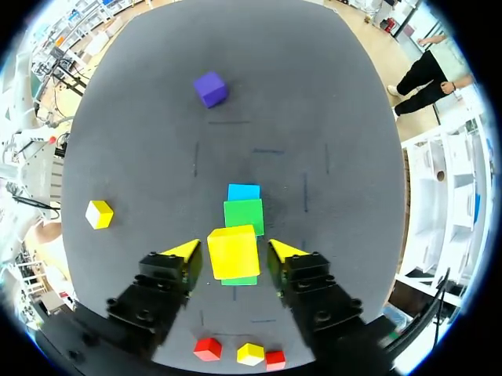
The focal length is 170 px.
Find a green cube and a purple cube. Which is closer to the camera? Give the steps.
Green cube: pixel (245, 211), depth: about 12.8 cm
Purple cube: pixel (212, 89), depth: about 17.1 cm
Compare the depths: 12.8 < 17.1
Answer: green cube
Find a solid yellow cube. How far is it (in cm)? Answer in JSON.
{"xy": [232, 244], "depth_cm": 9.7}
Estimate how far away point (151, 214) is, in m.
0.187
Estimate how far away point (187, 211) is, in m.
0.187
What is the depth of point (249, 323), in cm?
17.0
